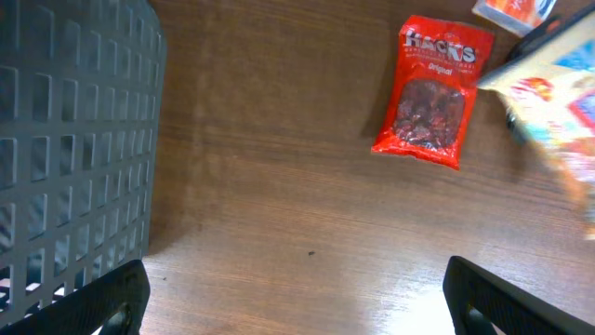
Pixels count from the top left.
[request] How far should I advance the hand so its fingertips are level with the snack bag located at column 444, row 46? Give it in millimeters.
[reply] 302 millimeters
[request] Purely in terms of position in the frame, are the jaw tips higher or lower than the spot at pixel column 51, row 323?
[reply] higher
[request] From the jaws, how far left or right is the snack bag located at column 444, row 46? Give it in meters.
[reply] 0.169 meters right
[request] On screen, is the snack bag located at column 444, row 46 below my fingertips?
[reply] no
